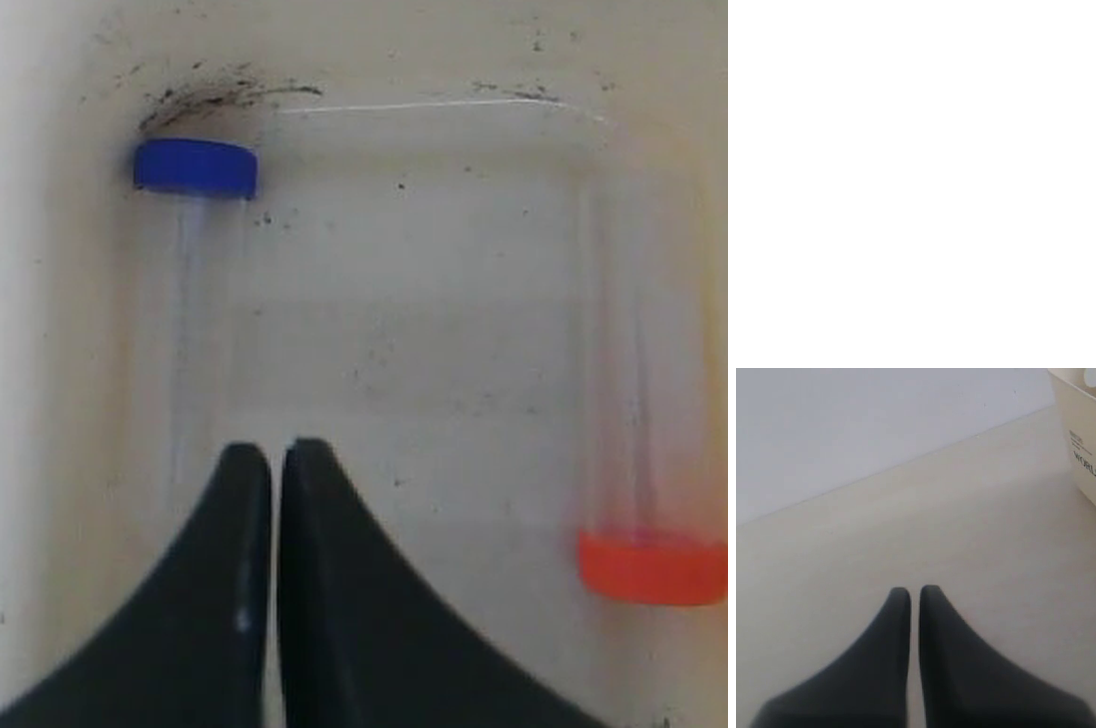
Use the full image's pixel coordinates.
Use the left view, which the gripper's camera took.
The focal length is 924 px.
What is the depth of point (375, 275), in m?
0.262
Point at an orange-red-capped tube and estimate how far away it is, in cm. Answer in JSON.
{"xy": [653, 566], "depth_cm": 22.0}
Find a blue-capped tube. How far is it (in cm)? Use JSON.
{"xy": [193, 168], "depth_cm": 24.9}
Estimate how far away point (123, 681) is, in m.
0.067
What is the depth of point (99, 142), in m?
0.243
